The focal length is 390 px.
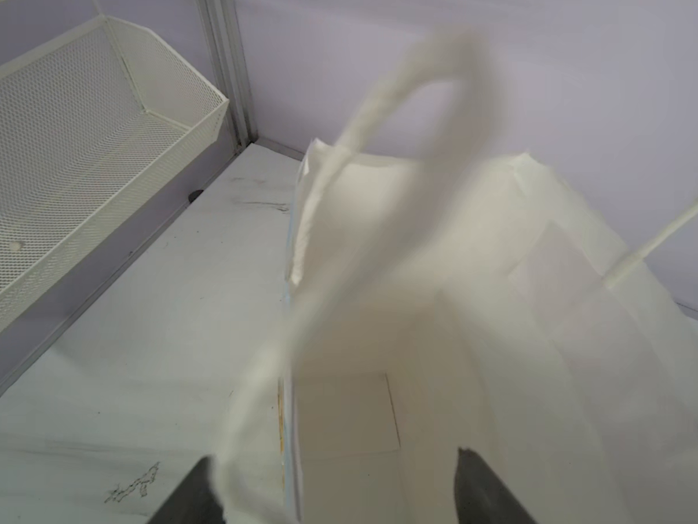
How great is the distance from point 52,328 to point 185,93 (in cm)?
28.8

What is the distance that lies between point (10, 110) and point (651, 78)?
0.55m

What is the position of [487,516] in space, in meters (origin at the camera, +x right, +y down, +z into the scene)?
(0.026, 0.045, 0.076)

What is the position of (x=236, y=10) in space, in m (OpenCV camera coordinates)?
(-0.150, -0.311, 0.498)

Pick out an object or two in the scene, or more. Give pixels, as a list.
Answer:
- blurred string handle (392, 112)

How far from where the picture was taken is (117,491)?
0.34 m

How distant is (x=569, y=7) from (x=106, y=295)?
0.54 m

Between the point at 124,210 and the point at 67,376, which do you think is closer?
the point at 124,210

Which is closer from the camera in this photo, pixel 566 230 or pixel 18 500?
pixel 566 230

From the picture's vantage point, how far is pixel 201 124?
32.9 centimetres

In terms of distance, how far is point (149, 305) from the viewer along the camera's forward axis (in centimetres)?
44.4

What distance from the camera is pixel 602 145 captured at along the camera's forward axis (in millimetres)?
396

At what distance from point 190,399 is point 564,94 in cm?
46.1

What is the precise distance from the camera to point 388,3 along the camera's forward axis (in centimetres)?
40.1

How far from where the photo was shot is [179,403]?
15.13 inches

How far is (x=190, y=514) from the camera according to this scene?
0.07 meters

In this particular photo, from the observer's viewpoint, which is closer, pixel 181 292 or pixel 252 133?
pixel 181 292

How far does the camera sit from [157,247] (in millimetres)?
490
